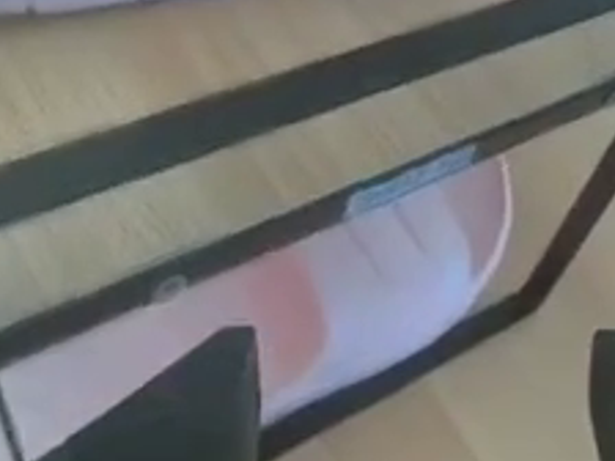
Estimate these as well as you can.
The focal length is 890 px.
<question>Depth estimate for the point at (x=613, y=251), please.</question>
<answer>Close to 382mm.</answer>
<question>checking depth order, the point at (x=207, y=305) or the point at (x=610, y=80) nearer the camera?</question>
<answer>Should be the point at (x=610, y=80).</answer>
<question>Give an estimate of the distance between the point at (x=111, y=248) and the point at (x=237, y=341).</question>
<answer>Close to 64mm.</answer>
